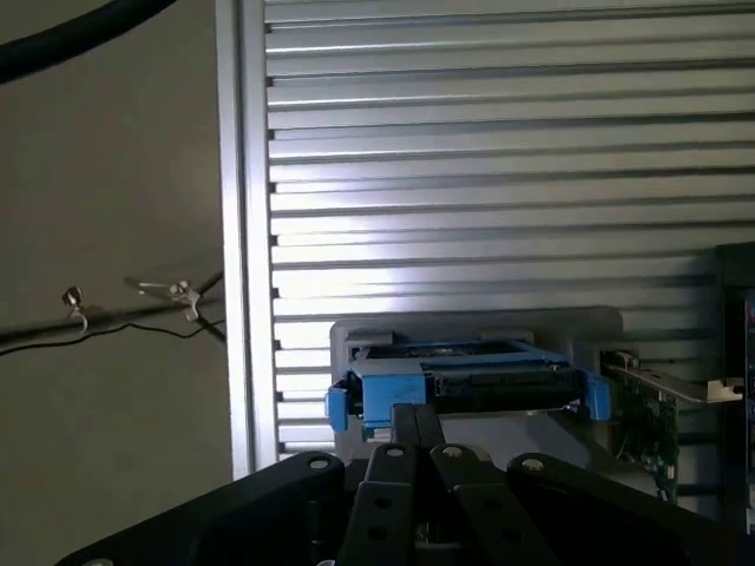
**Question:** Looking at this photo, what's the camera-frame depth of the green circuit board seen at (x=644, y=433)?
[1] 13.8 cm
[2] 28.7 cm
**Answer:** 2

